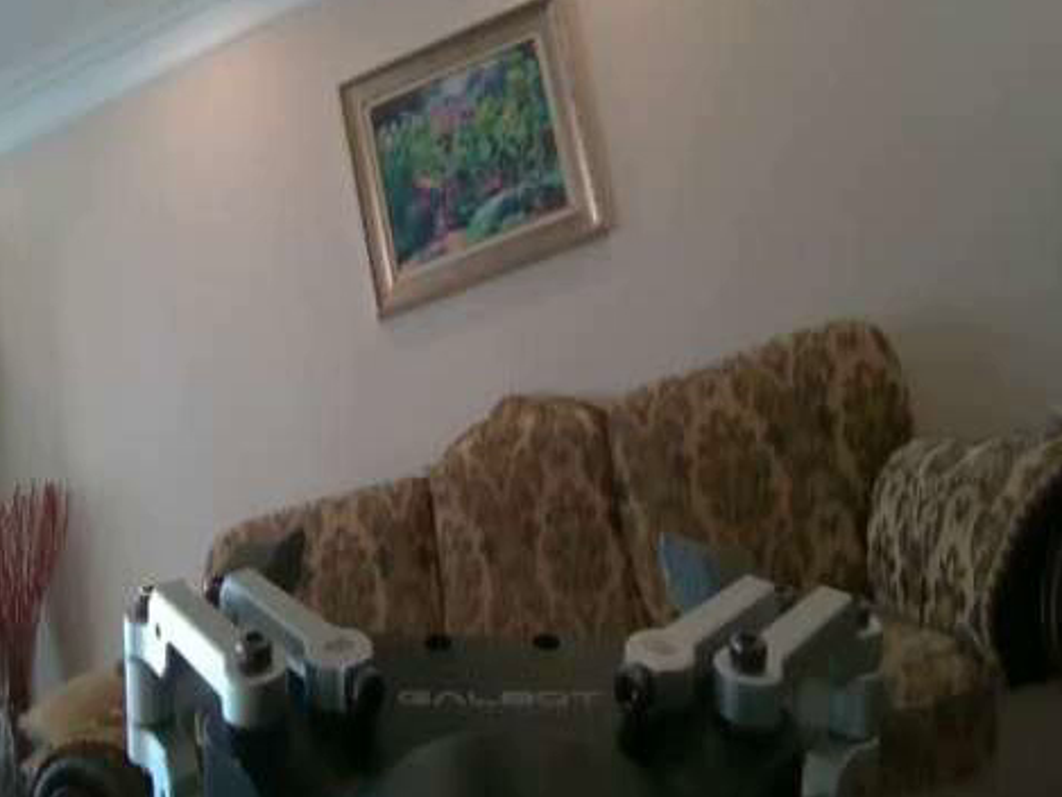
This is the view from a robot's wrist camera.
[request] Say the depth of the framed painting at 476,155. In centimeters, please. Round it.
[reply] Maybe 250 cm.
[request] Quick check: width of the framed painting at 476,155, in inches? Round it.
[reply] That'd be about 32 in.
